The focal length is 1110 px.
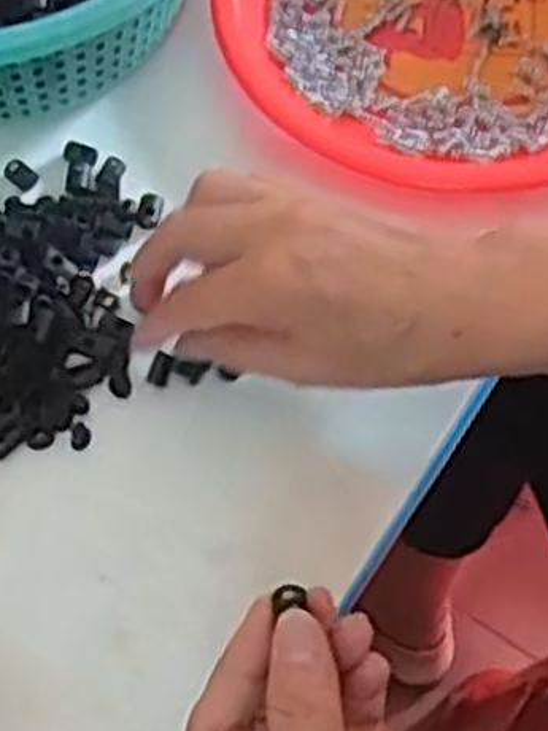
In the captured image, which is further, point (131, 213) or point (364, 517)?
point (131, 213)

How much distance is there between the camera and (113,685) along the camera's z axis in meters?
0.41

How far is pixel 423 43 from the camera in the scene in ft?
1.74

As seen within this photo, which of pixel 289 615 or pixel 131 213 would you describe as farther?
pixel 131 213

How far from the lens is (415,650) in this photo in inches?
38.95

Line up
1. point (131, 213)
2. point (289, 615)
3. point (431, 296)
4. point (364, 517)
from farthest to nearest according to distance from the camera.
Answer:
point (131, 213), point (364, 517), point (431, 296), point (289, 615)

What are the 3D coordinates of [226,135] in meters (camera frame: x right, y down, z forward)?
(-0.022, -0.105, 0.500)

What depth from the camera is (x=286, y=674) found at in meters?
0.33

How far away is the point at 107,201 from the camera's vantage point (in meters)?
0.49

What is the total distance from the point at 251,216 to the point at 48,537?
0.15 meters

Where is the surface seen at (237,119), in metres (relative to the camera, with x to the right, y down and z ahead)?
(-0.017, -0.112, 0.501)

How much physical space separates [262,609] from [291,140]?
0.752ft

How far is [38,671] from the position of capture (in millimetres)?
417

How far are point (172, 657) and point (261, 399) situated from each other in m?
0.10

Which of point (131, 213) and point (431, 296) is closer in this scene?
point (431, 296)

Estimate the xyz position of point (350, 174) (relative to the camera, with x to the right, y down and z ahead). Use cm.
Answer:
(3.3, -8.3, 48.2)

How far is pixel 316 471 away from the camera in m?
0.44

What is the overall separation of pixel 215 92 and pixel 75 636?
24.9 centimetres

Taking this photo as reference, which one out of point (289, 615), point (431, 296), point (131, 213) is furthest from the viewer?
point (131, 213)

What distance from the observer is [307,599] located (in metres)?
0.34

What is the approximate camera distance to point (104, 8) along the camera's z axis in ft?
1.47

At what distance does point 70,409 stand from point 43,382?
1.6 cm

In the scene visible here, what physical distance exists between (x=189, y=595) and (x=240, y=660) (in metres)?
0.09
